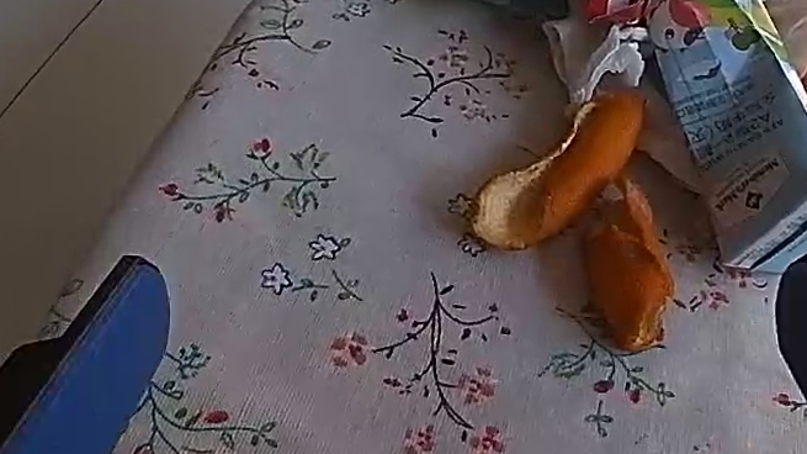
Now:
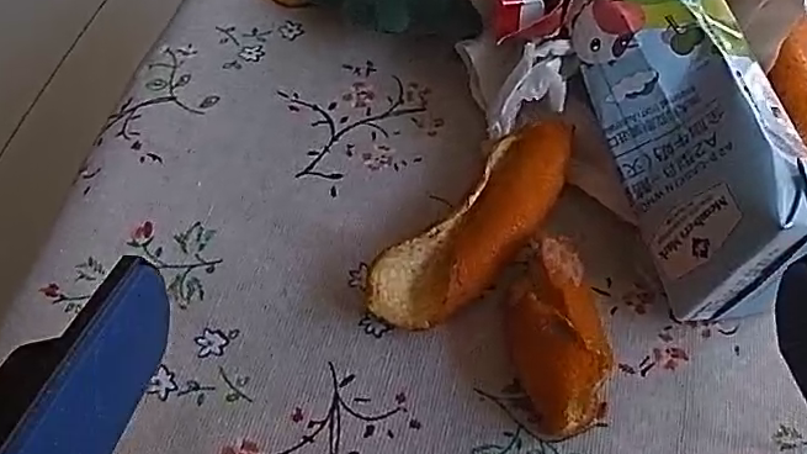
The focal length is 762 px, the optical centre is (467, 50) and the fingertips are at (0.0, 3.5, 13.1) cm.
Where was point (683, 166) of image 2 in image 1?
[741, 135]
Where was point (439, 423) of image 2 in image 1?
[526, 332]
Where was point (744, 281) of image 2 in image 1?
[784, 234]
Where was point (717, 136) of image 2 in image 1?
[770, 114]
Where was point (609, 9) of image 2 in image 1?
[683, 6]
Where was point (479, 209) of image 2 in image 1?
[568, 155]
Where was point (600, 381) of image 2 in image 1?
[661, 309]
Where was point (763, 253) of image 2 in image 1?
[804, 207]
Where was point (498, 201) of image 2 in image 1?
[582, 152]
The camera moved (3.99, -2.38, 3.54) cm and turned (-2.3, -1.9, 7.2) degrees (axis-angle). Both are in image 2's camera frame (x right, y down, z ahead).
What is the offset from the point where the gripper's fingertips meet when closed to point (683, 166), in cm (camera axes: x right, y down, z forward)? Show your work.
In image 1: (741, 135)
Lens distortion: small
With the camera's turn undone = (741, 135) rotated by (2.3, 1.9, -7.2) degrees = (776, 68)
Shift in y = 68 - 166 = -98 px
Pixels from centre = 68 - 50 = 18 px
Depth = (focal length * move down - pixels from centre * move ahead) / shift = (762 * (-2.38) - 18 * 3.54) / (-98) = (-1813.56 - 63.72) / (-98) = -1877.28 / (-98) = 19.2 cm
Right of the camera ≈ 5.6 cm
Down from the camera ≈ 3.0 cm
From the fingertips = (right, down, depth) - fingertips = (5.6, 3.0, 19.2) - (0.0, 3.5, 13.1) = (5.6, -0.5, 6.1) cm
Between the fingers? no
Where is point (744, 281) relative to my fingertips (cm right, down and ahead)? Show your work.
In image 1: (784, 234)
Lens distortion: large, but it has little effect on this depth
With the camera's turn undone = (784, 234) rotated by (2.3, 1.9, -7.2) degrees = (830, 162)
Shift in y = 162 - 281 = -119 px
Pixels from centre = 162 - 50 = 112 px
Depth = (focal length * move down - pixels from centre * move ahead) / shift = (762 * (-2.38) - 112 * 3.54) / (-119) = (-1813.56 - 396.48) / (-119) = -2210.04 / (-119) = 18.6 cm
Right of the camera ≈ 7.3 cm
Down from the camera ≈ 6.1 cm
From the fingertips = (right, down, depth) - fingertips = (7.3, 6.1, 18.6) - (0.0, 3.5, 13.1) = (7.3, 2.6, 5.5) cm
Between the fingers? no
